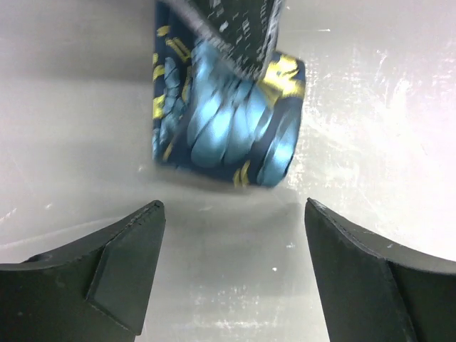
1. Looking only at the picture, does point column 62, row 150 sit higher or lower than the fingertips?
higher
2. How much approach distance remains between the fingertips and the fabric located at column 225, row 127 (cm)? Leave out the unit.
0.8
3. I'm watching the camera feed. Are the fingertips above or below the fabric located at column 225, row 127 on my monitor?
below
